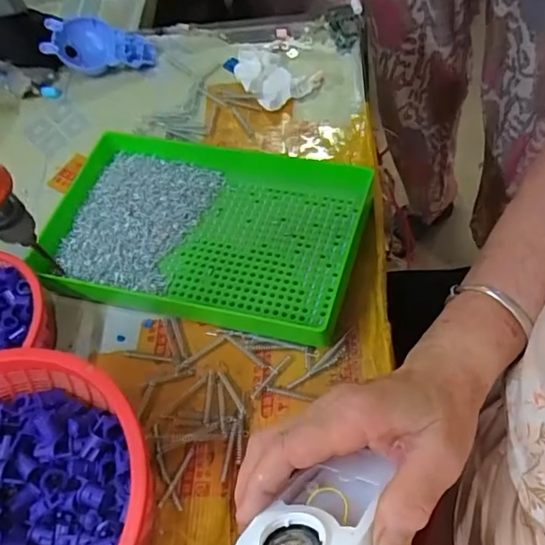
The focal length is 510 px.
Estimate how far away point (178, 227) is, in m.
0.395
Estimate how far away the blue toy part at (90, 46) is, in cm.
53.0
